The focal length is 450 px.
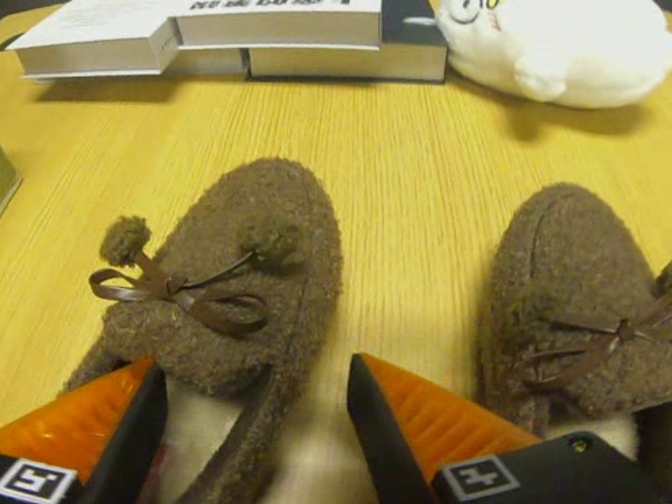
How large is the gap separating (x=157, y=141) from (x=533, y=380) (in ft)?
0.953

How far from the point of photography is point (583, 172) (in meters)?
0.267

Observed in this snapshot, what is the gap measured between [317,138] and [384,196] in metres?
0.072

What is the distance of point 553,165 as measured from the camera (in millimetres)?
271

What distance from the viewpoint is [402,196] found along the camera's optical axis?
0.854 feet

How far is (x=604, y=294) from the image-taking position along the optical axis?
14.5cm

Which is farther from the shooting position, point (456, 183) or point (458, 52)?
point (458, 52)

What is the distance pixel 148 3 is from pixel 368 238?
300 mm

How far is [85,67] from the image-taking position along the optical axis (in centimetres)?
29.1

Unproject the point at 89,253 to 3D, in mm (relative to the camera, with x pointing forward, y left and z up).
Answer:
(239, 146, -5)

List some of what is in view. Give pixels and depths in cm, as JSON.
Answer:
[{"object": "table", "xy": [411, 146], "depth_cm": 28.6}]

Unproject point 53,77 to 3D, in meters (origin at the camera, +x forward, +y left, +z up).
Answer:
(0.297, 0.236, 0.166)

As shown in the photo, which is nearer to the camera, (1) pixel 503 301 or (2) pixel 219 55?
(1) pixel 503 301

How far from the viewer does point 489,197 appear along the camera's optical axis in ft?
0.846

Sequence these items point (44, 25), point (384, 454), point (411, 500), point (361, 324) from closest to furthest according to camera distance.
point (411, 500)
point (384, 454)
point (361, 324)
point (44, 25)

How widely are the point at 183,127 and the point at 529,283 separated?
0.264 metres

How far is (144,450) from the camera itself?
10.7 cm

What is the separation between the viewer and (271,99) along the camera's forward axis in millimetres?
322
